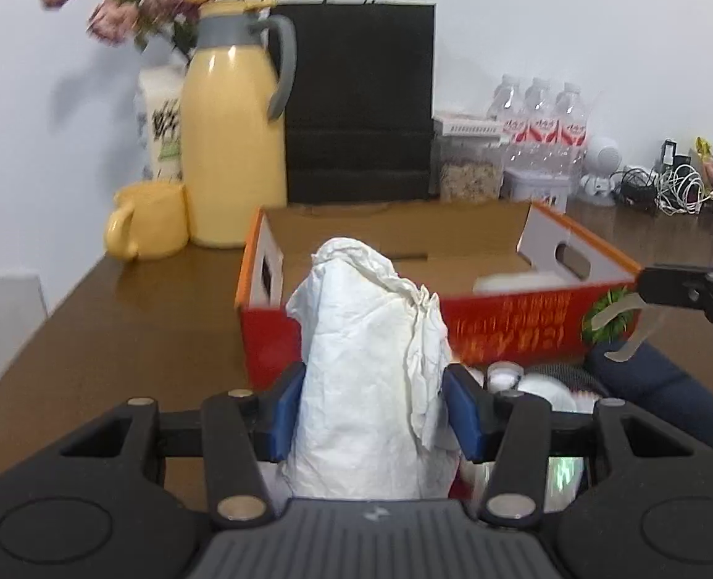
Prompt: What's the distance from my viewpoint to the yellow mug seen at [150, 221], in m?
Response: About 0.529 m.

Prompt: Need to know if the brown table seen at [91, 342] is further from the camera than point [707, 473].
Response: Yes.

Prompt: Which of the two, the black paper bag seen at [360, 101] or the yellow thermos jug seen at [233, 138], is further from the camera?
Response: The black paper bag.

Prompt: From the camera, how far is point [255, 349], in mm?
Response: About 306 mm.

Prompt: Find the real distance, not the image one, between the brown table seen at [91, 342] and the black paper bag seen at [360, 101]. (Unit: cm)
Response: About 49.9 cm.

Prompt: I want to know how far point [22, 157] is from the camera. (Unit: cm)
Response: About 73.5 cm.

